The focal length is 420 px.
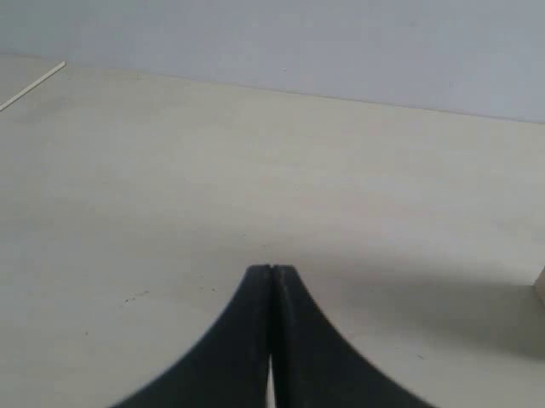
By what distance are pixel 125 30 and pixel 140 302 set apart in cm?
47.9

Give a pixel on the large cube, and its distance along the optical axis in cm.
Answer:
[540,284], 36.7 cm

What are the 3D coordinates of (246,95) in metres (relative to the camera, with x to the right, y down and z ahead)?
(-0.038, -0.141, 0.656)

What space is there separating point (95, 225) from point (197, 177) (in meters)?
0.120

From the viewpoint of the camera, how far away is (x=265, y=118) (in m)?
0.599

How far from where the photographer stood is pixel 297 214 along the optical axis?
0.428m

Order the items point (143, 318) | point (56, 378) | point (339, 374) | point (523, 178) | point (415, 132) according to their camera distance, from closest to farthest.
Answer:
point (339, 374), point (56, 378), point (143, 318), point (523, 178), point (415, 132)

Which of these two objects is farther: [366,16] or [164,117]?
[366,16]

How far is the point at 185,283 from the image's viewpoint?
0.344 meters

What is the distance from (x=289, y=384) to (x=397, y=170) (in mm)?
481

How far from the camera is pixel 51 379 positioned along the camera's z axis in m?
0.273

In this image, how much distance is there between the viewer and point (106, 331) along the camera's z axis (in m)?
0.304

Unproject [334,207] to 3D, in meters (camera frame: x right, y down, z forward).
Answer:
(0.067, 0.024, 0.443)

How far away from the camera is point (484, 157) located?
22.36 inches

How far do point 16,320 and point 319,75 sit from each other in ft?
1.722

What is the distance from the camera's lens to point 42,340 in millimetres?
294

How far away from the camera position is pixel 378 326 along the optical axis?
327 mm

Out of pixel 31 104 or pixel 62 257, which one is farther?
pixel 31 104
